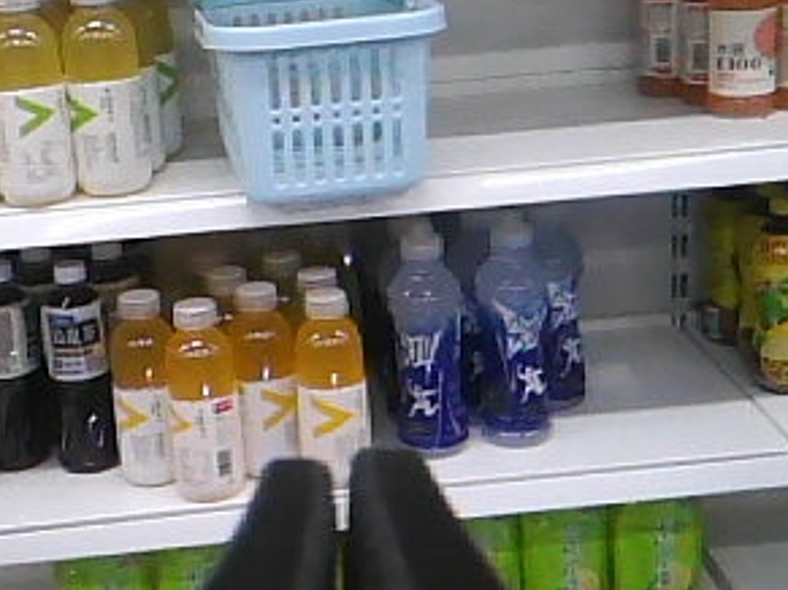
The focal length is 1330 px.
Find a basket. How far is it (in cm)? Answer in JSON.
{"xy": [320, 63], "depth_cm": 104.7}
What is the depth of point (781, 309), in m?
1.345
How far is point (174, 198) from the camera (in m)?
1.139
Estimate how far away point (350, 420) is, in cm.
121.8
